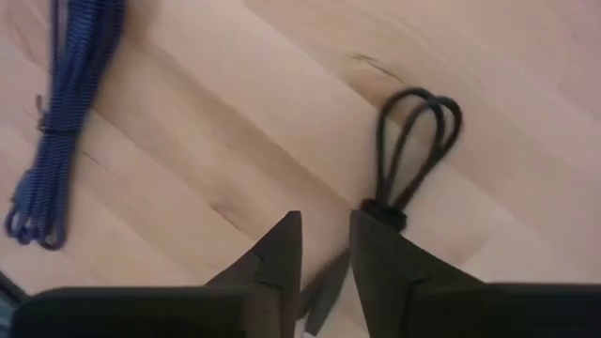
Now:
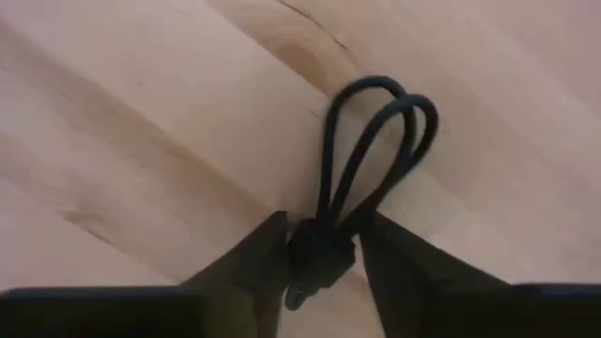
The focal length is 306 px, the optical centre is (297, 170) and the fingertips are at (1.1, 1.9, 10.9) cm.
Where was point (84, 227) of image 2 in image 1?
[223, 215]
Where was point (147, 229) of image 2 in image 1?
[264, 217]
